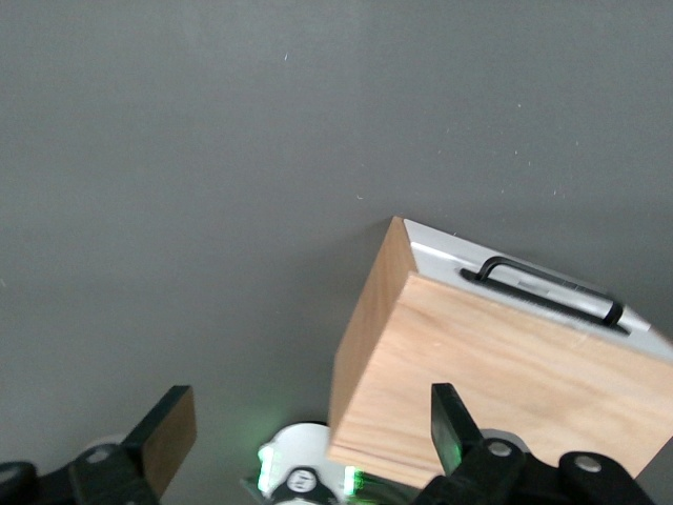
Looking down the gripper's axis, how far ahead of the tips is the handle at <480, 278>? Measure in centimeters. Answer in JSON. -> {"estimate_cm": 27.7}
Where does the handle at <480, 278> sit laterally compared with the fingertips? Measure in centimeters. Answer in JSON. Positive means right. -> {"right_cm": 16.1}
